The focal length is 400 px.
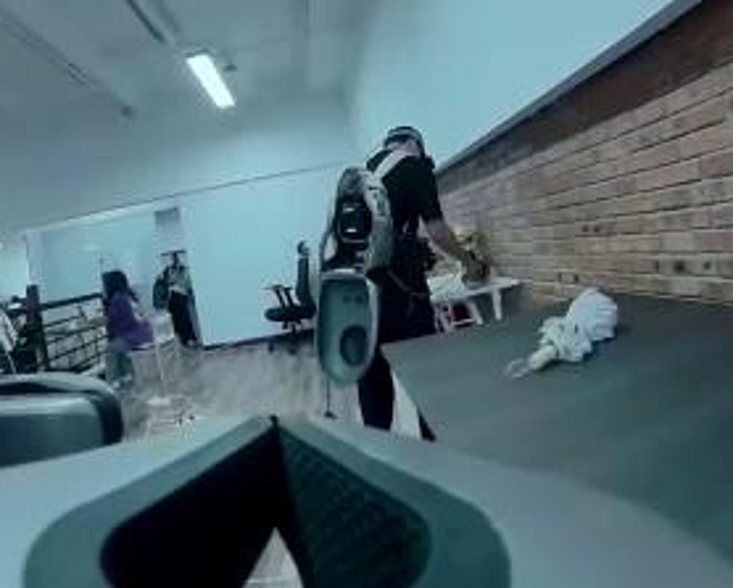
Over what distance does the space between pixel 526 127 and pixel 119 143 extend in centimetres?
466.5

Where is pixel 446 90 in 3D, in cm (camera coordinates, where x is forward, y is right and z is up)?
(194.4, 45.9, 104.8)

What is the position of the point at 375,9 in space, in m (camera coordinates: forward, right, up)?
(2.647, 0.159, 2.200)

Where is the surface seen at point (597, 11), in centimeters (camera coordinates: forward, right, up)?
(84.0, 64.3, 69.2)

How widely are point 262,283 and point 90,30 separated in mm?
3367

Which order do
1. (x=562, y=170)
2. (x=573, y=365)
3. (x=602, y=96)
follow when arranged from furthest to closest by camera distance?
(x=562, y=170)
(x=602, y=96)
(x=573, y=365)

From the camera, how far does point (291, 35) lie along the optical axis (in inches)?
134.74

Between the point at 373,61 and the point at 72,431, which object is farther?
the point at 373,61

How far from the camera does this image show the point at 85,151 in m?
3.967

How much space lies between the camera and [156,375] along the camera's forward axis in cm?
380.9

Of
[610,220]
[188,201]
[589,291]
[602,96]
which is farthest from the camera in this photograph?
[188,201]

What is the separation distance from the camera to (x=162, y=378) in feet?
12.388

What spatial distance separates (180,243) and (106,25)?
270.7cm

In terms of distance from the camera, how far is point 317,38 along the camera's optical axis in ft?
11.537

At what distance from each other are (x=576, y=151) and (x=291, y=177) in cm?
387.0

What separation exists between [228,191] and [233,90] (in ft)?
4.119

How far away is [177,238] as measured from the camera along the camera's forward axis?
14.837 ft

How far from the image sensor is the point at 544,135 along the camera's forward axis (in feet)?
4.887

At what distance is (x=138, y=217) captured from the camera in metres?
4.266

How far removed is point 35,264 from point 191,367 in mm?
2518

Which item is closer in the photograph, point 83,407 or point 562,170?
point 83,407

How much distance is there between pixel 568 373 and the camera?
0.815m

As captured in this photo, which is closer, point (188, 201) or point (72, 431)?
point (72, 431)
